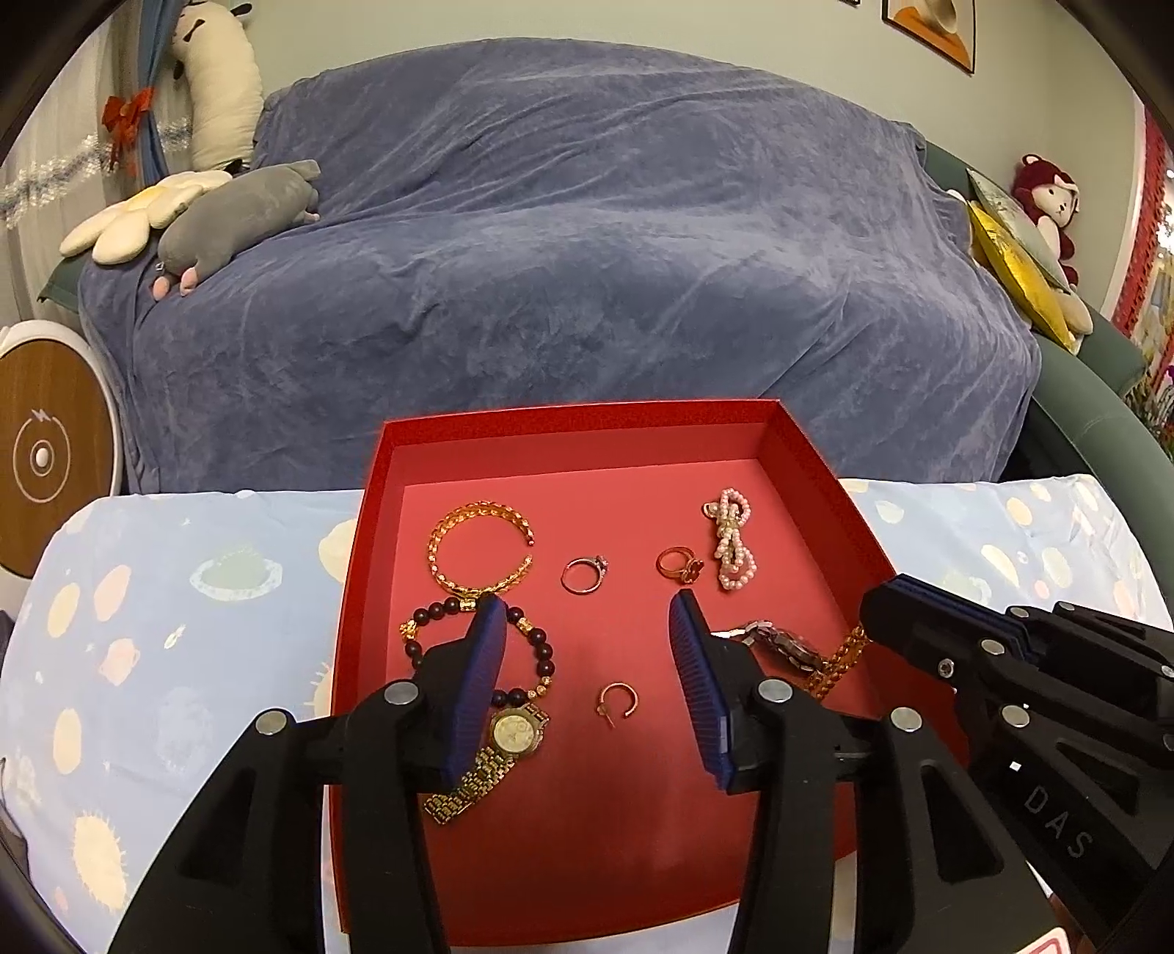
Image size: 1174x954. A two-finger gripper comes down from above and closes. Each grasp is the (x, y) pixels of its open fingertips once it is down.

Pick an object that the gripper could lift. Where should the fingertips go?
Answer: [[696, 536], [762, 541]]

